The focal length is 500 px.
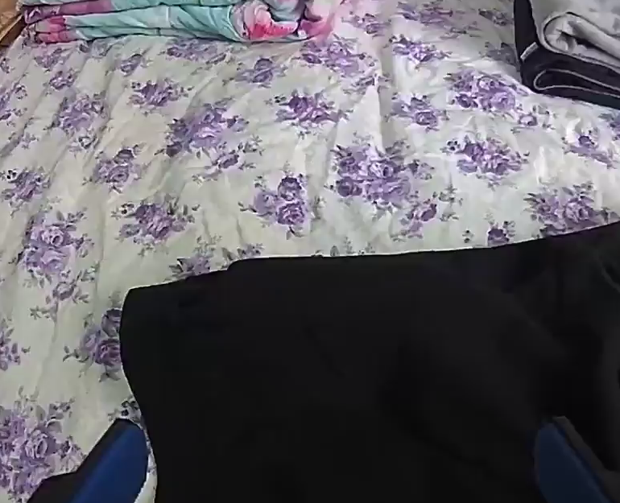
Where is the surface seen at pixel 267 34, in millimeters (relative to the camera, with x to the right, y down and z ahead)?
(-45, -223, 473)

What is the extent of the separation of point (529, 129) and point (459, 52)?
13.1cm

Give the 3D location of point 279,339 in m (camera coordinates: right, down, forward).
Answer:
(-0.016, 0.046, 0.258)

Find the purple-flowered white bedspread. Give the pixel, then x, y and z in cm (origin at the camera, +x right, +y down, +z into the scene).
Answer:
(266, 147), at (-3.5, -8.3, 38.9)

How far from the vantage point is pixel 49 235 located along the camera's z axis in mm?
354

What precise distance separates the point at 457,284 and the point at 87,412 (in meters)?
0.229

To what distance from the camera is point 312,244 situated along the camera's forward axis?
1.135ft

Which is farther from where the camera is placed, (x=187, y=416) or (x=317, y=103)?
(x=317, y=103)

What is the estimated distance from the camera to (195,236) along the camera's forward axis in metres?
0.341

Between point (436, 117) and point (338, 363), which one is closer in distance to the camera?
point (338, 363)

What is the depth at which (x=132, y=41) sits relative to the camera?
0.524 meters

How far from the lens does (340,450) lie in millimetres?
239

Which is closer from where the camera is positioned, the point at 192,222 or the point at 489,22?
the point at 192,222

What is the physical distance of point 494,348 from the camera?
0.250 m

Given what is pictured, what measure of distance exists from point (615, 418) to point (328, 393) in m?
0.162

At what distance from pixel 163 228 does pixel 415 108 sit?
24.0 cm

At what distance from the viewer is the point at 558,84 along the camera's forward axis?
0.440 metres

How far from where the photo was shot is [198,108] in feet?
1.400
